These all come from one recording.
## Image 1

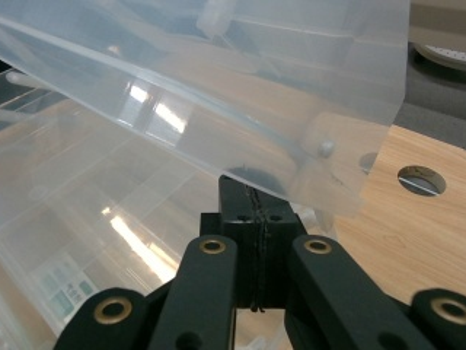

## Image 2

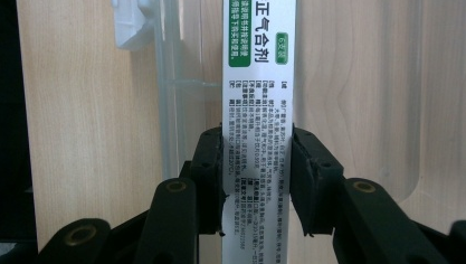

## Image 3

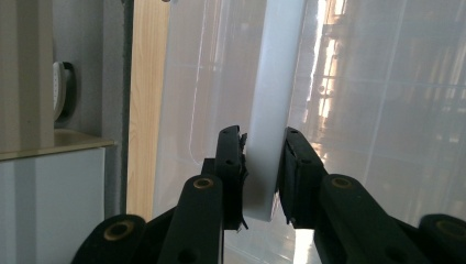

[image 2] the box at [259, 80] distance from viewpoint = 3.6 in
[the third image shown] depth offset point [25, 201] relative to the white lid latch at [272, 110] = 39.8 in
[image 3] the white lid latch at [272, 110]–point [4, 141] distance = 54.6 in
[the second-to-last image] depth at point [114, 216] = 7.8 in
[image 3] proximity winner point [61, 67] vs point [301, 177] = point [301, 177]
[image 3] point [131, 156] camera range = 18.4 in
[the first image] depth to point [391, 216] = 13.6 in
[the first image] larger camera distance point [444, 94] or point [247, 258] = point [444, 94]
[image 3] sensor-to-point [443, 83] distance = 8.9 in
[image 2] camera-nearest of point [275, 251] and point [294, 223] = point [275, 251]
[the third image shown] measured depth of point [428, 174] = 9.4 in
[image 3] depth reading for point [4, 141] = 40.8 in
